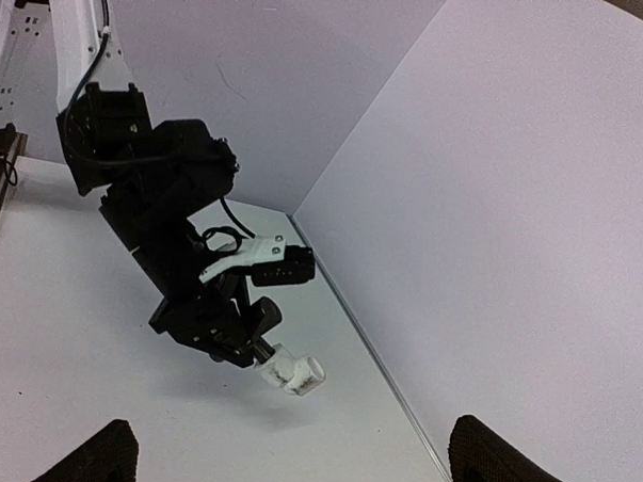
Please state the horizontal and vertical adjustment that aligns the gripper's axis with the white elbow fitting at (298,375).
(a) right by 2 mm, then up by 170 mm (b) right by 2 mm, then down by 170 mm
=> b
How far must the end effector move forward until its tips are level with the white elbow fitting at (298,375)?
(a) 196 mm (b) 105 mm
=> a
